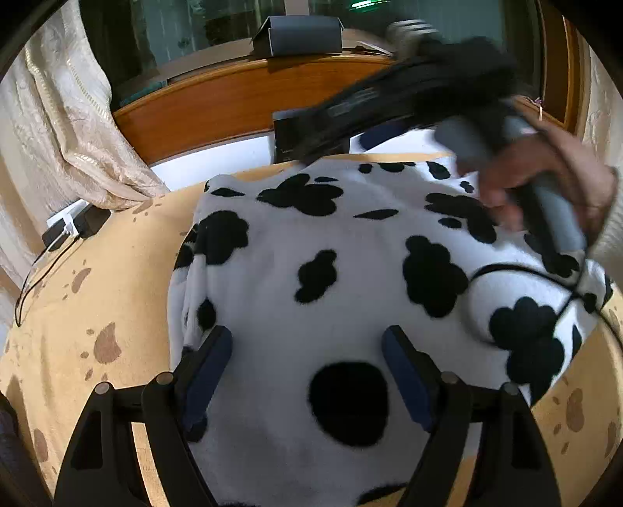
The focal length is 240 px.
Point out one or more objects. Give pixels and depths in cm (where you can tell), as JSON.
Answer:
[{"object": "yellow bedsheet", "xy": [116, 281], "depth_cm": 20.4}, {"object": "grey box", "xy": [300, 35]}, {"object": "dark box", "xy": [288, 140], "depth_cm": 30.5}, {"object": "charger", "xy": [78, 226]}, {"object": "black cable", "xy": [523, 269]}, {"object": "white fleece garment", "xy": [331, 242], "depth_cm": 16.0}]

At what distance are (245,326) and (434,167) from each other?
0.297 metres

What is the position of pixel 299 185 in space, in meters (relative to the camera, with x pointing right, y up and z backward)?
(-0.008, 0.078, -0.226)

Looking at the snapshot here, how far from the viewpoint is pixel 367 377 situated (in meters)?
0.106

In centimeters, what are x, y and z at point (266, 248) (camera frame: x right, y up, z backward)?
(-2.8, 1.2, -16.1)

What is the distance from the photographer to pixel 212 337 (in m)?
0.101

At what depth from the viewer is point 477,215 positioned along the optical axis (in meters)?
0.167

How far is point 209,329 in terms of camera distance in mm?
124

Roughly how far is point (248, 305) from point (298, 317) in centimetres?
3.0

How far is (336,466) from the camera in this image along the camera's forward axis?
80 mm

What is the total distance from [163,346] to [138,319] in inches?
1.79

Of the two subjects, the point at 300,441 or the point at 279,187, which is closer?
the point at 300,441

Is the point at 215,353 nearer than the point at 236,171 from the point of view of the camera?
Yes

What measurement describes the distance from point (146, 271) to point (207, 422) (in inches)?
7.13

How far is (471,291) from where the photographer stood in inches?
4.91

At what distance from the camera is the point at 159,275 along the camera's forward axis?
0.204 meters

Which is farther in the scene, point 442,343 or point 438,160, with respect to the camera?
point 438,160

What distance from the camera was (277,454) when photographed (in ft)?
0.276
